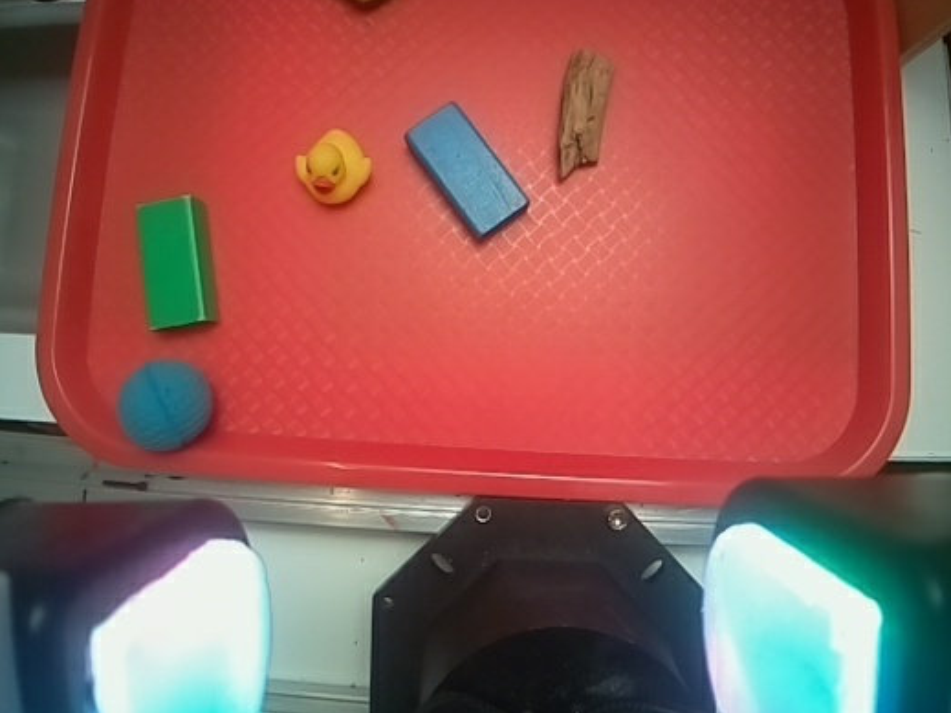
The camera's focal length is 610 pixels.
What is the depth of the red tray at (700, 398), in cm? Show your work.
Real span ≈ 41.0 cm
Edge pixels: (60, 161), (903, 214)
Apparent span = √((903 - 60)² + (214 - 161)²) = 845 px
Depth = focal length × real span / apparent span = 610 × 41.0 / 845 = 29.6 cm
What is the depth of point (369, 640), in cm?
28.0
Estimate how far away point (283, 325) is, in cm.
29.0
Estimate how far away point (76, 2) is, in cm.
30.8
